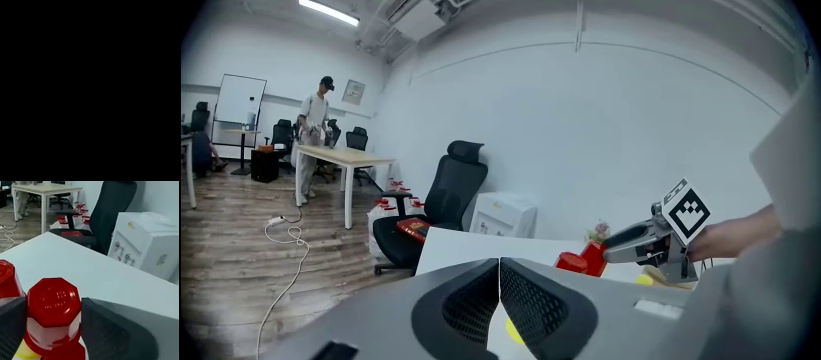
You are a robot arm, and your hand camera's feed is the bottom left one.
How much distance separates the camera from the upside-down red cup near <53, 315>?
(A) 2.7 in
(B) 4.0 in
(B)

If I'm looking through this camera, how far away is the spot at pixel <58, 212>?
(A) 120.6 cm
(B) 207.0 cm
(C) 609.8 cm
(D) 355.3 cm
(A)

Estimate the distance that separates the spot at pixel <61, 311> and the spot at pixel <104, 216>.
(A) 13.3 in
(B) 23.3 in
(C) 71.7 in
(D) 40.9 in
(D)

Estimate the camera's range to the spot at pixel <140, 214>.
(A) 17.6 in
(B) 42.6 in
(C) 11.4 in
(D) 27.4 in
(D)

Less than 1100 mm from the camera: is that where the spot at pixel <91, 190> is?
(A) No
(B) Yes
(A)

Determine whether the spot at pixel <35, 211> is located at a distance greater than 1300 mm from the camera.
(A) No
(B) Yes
(B)

